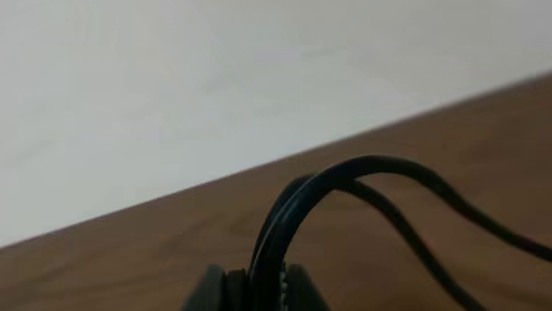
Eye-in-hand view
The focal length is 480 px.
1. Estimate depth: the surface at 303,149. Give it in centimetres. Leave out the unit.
66.8
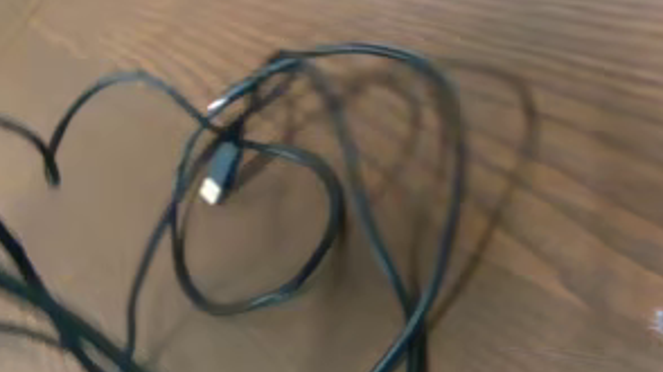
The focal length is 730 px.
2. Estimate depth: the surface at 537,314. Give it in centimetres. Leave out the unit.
24.8
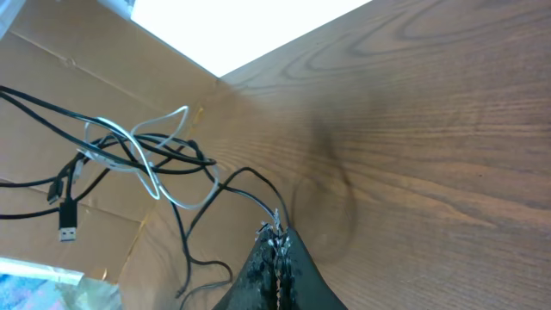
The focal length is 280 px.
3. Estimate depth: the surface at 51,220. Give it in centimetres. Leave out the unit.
84.1
